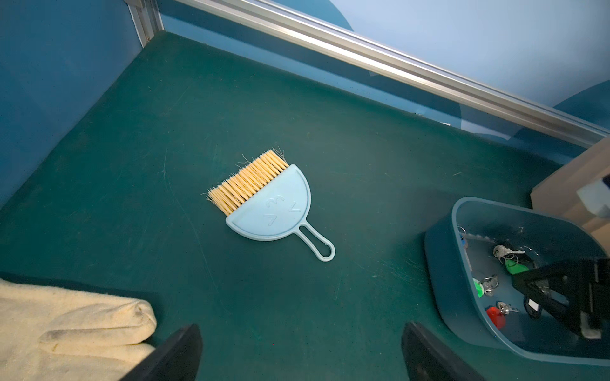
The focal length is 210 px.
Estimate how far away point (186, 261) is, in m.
0.217
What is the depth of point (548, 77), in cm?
37.7
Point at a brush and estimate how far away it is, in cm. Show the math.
Position in the image: (263, 199)
Edges: (251, 238), (310, 194)
Size in the image = √((310 - 251)² + (238 - 194)²) = 74 px
Physical size ≈ 9.1 cm
Distance from the camera = focal length × physical size / size in the image = 210 × 9.1 / 74 = 25.8 cm
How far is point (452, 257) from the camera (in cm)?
23.3
